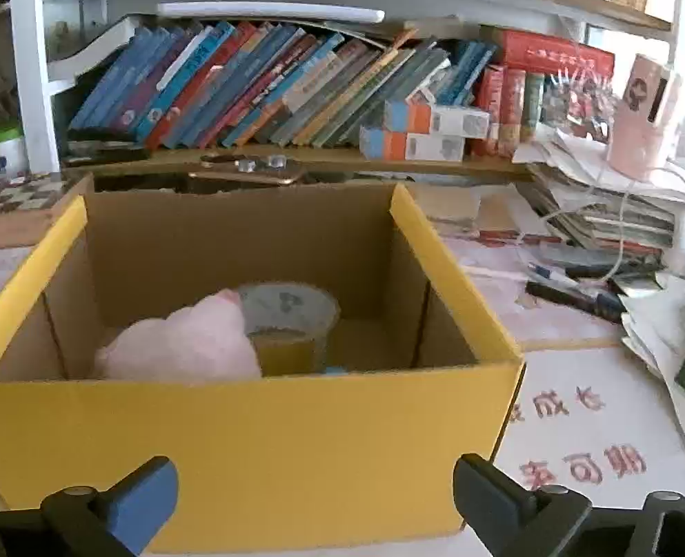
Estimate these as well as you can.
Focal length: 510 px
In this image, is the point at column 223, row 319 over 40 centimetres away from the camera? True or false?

False.

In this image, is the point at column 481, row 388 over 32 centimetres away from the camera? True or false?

False.

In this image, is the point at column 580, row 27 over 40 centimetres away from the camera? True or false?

True.

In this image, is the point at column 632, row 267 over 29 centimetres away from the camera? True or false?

True.

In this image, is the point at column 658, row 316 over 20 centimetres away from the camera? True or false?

True.

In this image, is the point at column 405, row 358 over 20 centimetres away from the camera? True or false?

True.

